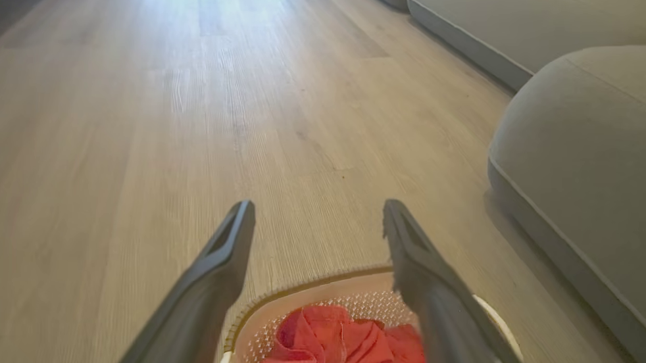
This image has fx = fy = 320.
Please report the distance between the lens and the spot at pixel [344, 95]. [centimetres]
Approximately 104.8 cm.
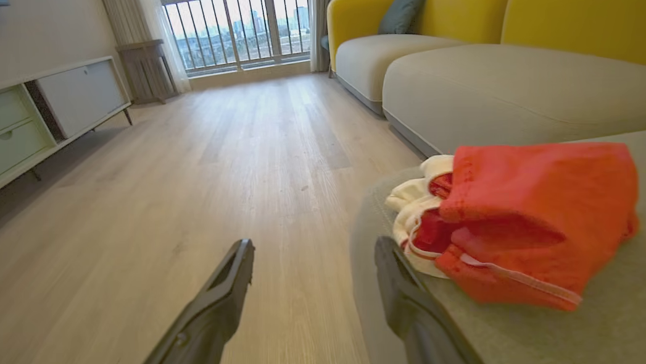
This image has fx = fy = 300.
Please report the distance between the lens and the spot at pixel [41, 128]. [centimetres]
Approximately 148.0 cm.
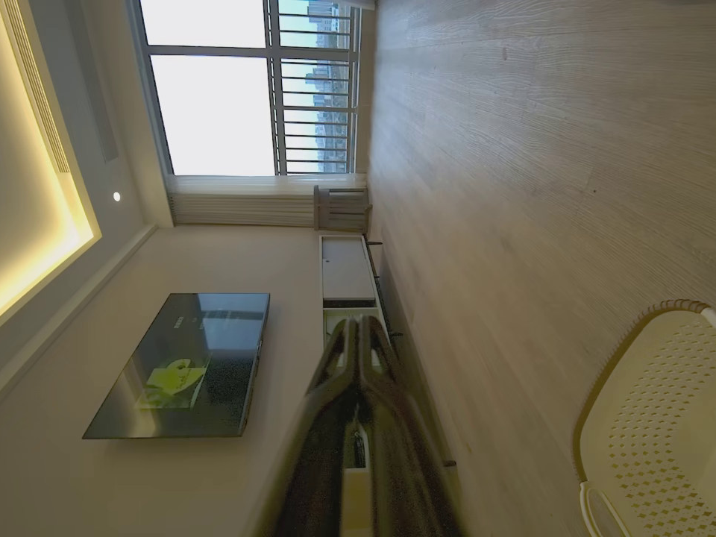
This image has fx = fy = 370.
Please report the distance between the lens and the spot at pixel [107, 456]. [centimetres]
Approximately 173.4 cm.
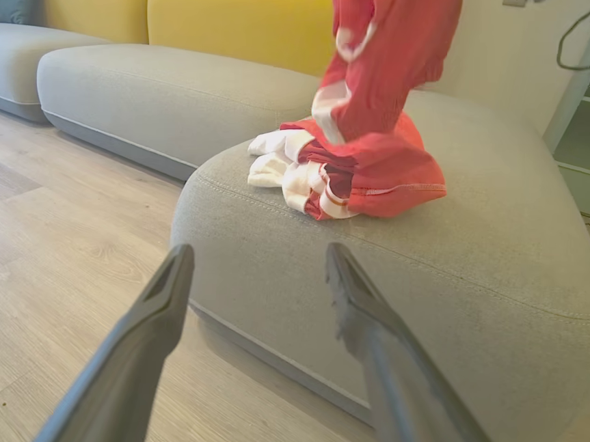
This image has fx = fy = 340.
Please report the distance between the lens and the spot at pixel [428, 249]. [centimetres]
Approximately 37.4 cm.
